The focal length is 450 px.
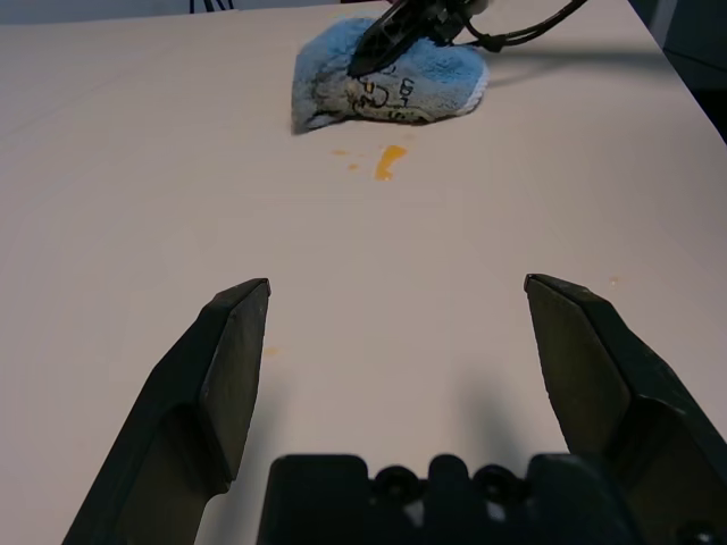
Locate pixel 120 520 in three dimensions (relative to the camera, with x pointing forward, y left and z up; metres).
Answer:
(0.061, 0.033, -0.034)

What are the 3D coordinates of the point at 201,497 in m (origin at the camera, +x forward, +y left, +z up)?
(0.087, 0.032, -0.044)

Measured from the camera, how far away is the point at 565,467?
61 millimetres

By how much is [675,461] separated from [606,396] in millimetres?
16

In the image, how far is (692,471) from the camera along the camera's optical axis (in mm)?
69

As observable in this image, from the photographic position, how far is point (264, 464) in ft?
0.493

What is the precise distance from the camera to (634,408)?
0.078 metres

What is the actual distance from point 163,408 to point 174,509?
0.018m

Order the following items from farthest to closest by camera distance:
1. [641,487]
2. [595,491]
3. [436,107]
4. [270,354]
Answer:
[436,107]
[270,354]
[641,487]
[595,491]

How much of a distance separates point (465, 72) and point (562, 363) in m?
0.311

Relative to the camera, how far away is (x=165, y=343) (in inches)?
7.67

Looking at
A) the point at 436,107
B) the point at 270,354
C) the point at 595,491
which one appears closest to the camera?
the point at 595,491

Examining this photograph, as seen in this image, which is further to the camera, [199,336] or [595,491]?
[199,336]

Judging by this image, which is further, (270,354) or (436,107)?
(436,107)

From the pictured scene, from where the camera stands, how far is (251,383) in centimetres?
10.8

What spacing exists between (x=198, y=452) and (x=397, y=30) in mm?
356

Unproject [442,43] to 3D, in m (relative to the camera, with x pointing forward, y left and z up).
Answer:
(0.362, -0.064, 0.187)

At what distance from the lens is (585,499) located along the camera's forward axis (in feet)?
0.186

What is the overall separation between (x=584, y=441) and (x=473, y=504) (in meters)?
0.047

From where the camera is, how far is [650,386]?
79 millimetres

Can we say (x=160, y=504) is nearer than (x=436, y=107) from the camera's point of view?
Yes

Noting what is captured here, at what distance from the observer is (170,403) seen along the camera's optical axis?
7.7cm
